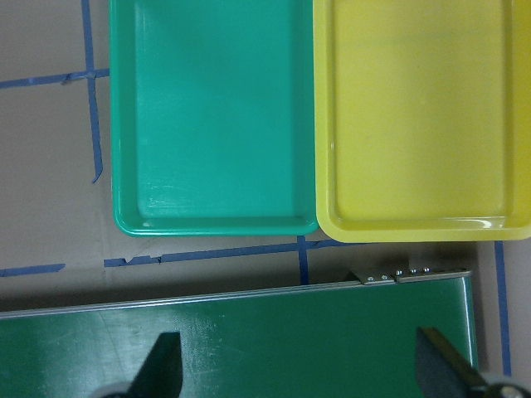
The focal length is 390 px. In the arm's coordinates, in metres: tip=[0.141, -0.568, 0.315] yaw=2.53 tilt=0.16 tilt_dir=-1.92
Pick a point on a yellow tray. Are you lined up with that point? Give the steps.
Yellow tray: pixel (423, 82)
Spot straight below the gripper: (289, 256)
Error right in the picture ≈ 0.165 m
Error up in the picture ≈ 0.206 m
Picture right, in the arm's axes = (cos(yaw), sin(yaw)) = (cos(2.53), sin(2.53)) = (-0.819, 0.574)
Picture up, in the arm's axes = (-sin(yaw), cos(yaw)) = (-0.574, -0.819)
Move = error right · picture right + error up · picture up = 0.165 · (-0.819, 0.574) + 0.206 · (-0.574, -0.819) = (-0.253, -0.074) m
Target = tip + move = (0.141, -0.568) + (-0.253, -0.074) = (-0.112, -0.642) m
Length of the move = √((-0.253)² + (-0.074)²) = 0.264 m
Lined up (within 0.02 m)? 0.264 ≥ 0.02, so no
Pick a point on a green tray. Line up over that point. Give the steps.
Green tray: pixel (212, 75)
Spot straight below the gripper: (289, 256)
Error right in the picture ≈ -0.088 m
Error up in the picture ≈ 0.225 m
Picture right, in the arm's axes = (cos(yaw), sin(yaw)) = (cos(2.53), sin(2.53)) = (-0.819, 0.574)
Picture up, in the arm's axes = (-sin(yaw), cos(yaw)) = (-0.574, -0.819)
Move = error right · picture right + error up · picture up = -0.088 · (-0.819, 0.574) + 0.225 · (-0.574, -0.819) = (-0.057, -0.235) m
Target = tip + move = (0.141, -0.568) + (-0.057, -0.235) = (0.084, -0.803) m
Length of the move = √((-0.057)² + (-0.235)²) = 0.242 m
Lined up before the move (within 0.02 m)? 0.242 ≥ 0.02, so no
